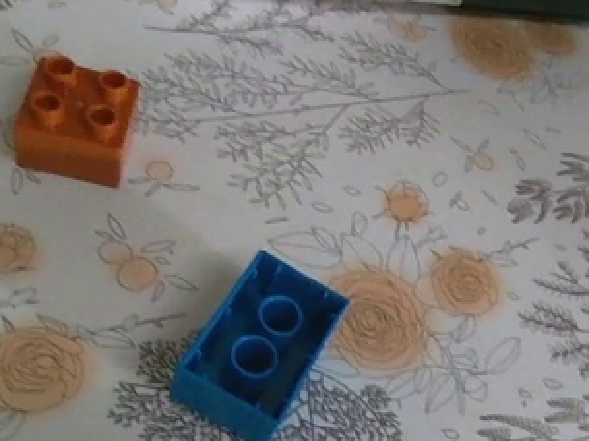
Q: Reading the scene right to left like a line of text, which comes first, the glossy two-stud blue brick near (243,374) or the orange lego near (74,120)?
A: the glossy two-stud blue brick
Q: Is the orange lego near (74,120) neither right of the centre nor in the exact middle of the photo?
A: yes
